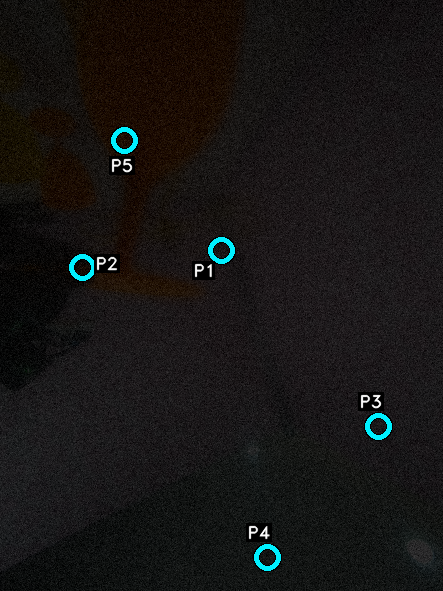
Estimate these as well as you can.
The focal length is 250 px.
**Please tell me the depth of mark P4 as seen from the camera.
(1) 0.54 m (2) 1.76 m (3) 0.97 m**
2

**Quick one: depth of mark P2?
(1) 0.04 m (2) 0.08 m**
2

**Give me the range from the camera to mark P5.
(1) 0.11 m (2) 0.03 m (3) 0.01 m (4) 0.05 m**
1

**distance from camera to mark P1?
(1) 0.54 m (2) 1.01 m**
2

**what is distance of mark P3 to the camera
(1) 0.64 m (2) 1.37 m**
1

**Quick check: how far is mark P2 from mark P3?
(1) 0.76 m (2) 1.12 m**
1

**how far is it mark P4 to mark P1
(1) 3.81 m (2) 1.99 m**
2

